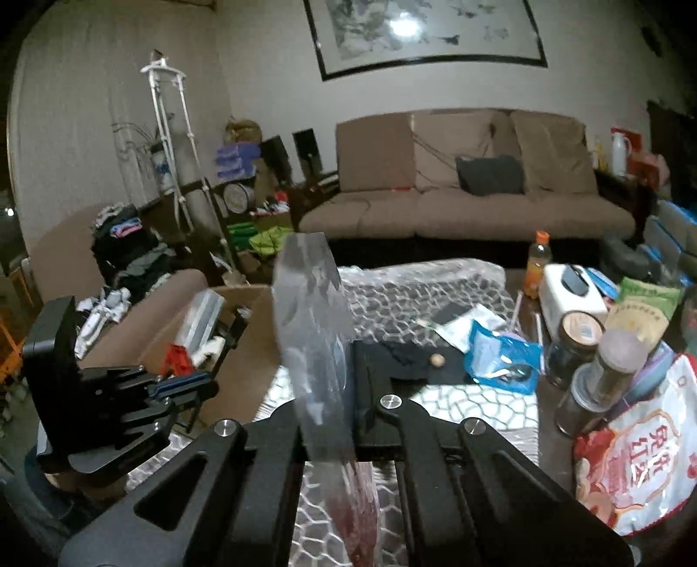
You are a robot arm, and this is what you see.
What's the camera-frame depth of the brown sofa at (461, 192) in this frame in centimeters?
131.4 cm
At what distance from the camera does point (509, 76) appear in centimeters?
117.0 cm
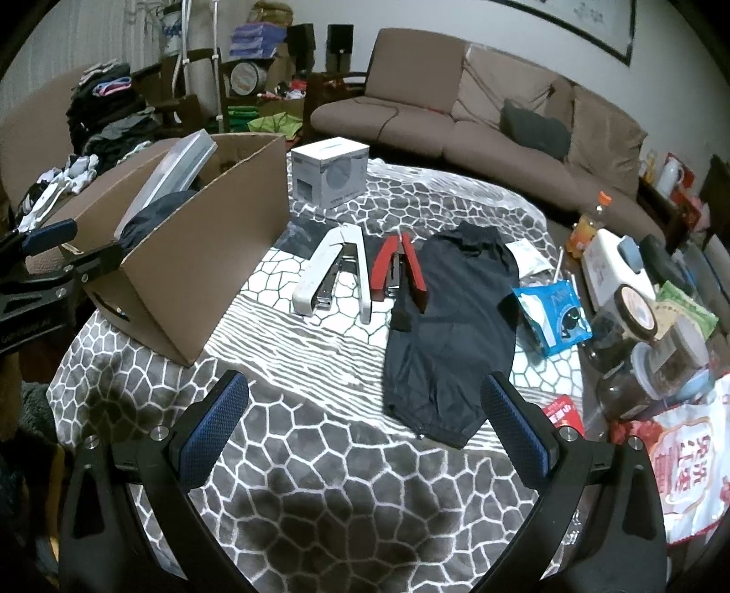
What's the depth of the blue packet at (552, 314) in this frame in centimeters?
32.2 cm
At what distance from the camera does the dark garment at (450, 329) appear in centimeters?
31.9 cm
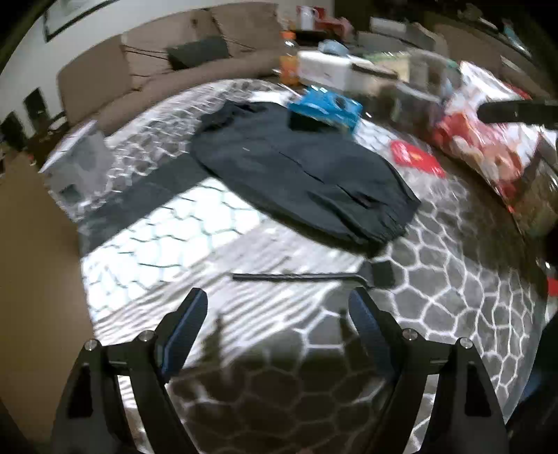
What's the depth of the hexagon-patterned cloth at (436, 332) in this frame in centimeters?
12.2 cm
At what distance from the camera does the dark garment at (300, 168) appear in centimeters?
22.4 cm
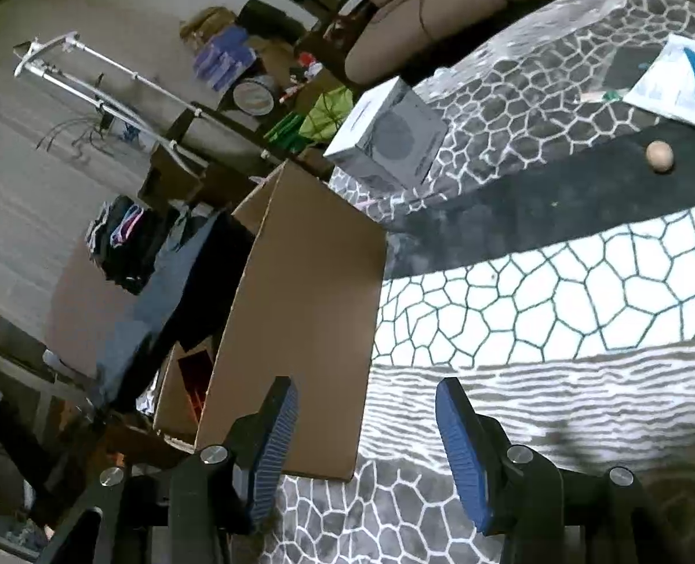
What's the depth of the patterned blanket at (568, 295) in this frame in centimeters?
22.1 cm
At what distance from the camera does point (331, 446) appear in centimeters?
29.2 cm
